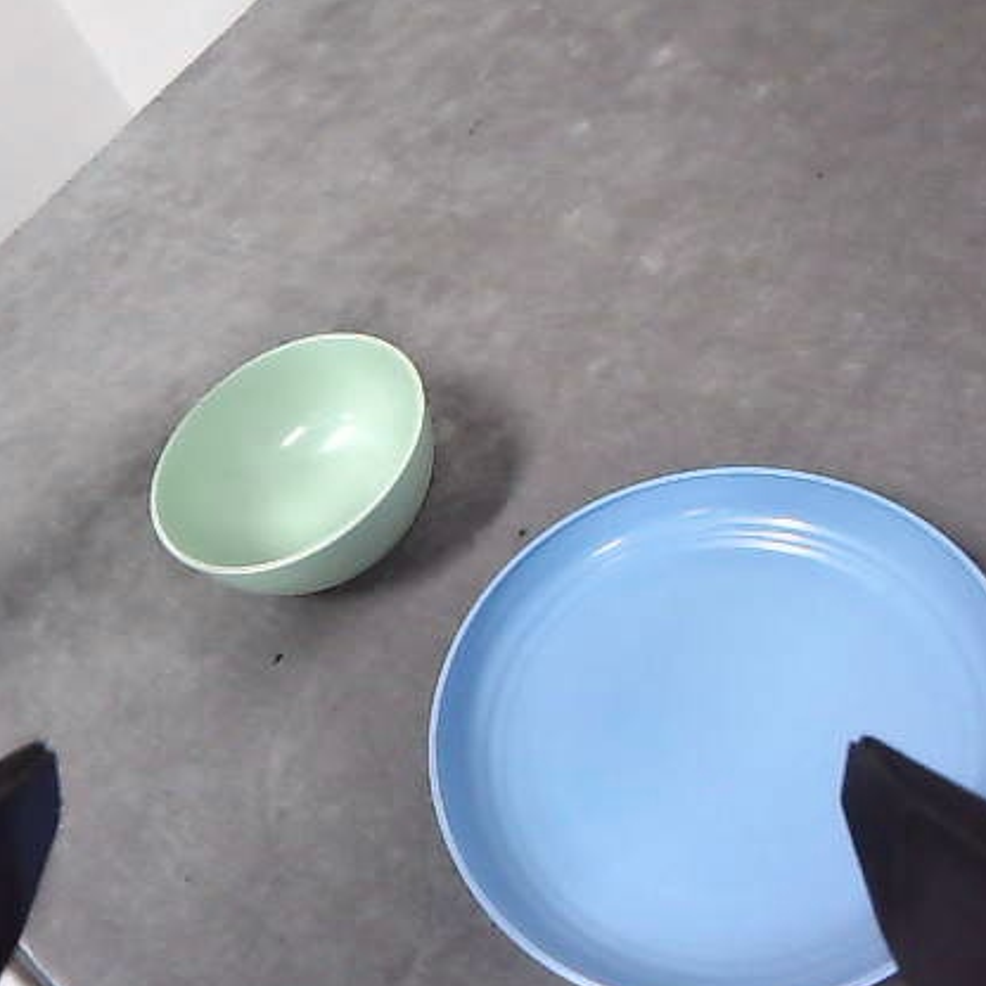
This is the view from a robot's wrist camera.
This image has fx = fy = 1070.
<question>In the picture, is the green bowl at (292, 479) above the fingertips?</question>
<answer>Yep.</answer>
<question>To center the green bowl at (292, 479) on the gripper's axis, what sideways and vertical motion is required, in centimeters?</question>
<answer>Left by 8.0 centimeters, down by 10.5 centimeters.</answer>
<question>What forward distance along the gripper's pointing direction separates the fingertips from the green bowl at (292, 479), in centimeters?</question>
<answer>40.5 centimeters.</answer>
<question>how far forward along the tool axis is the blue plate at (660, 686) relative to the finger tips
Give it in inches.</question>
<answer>9.4 inches.</answer>
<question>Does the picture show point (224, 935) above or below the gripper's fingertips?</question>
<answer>Below.</answer>
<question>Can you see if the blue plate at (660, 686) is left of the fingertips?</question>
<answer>Nope.</answer>
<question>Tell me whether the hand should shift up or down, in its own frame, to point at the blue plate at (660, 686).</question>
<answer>Down.</answer>
